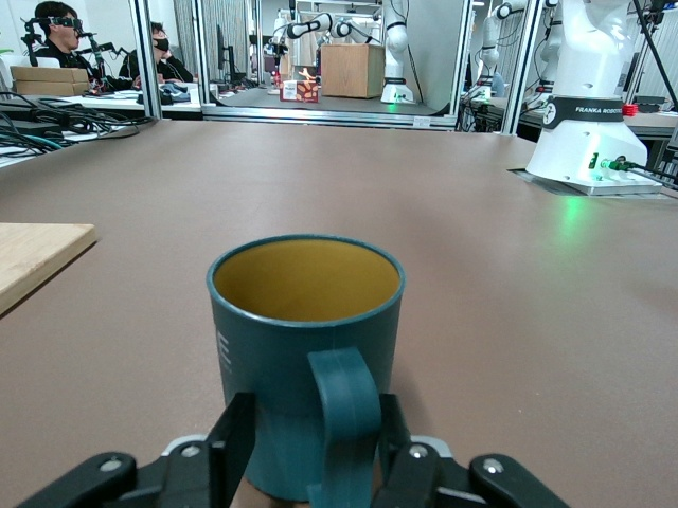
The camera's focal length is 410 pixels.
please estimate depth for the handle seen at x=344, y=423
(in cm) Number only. 12.1
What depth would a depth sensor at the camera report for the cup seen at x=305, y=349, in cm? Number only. 13.2
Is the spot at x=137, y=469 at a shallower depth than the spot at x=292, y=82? Yes
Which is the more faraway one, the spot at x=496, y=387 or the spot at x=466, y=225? spot at x=466, y=225
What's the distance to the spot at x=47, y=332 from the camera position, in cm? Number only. 27.8
